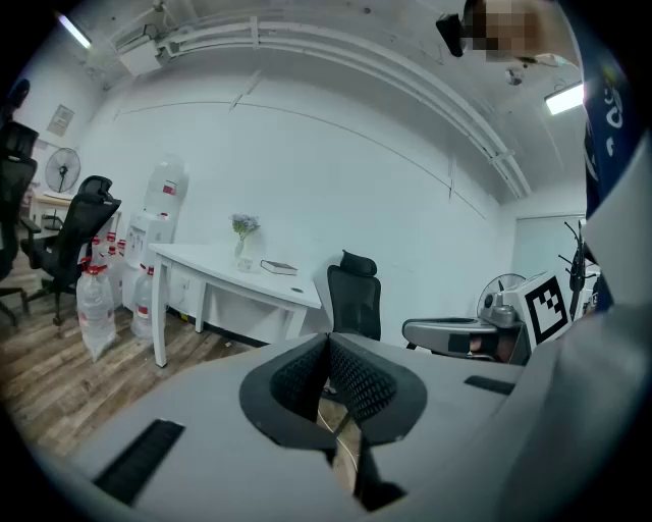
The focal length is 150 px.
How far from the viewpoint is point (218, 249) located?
109.4 centimetres

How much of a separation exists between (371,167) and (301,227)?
89.7cm

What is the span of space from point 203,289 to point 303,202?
3.724ft

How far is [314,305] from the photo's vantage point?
67.6cm

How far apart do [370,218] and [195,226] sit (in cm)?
158.4

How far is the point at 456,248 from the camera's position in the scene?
1565 millimetres

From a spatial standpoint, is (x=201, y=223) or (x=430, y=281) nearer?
(x=201, y=223)

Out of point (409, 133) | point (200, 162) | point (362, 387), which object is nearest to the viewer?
point (362, 387)

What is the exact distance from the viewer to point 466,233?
5.204ft

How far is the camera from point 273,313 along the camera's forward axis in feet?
4.199

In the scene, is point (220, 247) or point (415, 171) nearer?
point (220, 247)

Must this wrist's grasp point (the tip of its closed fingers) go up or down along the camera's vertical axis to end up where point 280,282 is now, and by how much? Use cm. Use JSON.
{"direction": "down", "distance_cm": 6.9}

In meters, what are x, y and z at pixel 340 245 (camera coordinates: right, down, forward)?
(0.123, -0.131, 1.320)

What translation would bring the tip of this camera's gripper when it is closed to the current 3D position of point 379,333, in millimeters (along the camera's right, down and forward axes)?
(417, 539, 1023)

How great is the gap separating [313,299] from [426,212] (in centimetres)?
152.3

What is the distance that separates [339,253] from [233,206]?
0.999m

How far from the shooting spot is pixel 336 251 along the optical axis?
4.323ft

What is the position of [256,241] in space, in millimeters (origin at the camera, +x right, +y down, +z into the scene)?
(-581, -159, 1202)

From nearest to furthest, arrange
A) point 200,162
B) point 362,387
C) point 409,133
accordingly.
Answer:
point 362,387 → point 200,162 → point 409,133

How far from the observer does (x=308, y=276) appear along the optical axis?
1287mm

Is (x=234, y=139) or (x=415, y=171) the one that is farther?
(x=415, y=171)

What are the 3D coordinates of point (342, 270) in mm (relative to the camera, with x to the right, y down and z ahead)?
(122, 78, 1148)

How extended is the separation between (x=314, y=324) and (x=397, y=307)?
0.858 meters

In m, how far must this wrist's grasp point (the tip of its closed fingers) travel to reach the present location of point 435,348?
0.119

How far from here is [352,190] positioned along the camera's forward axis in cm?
130.6

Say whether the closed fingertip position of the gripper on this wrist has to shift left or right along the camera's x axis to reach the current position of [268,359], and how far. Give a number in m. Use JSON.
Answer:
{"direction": "left", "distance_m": 0.036}

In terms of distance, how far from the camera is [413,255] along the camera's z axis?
1450mm
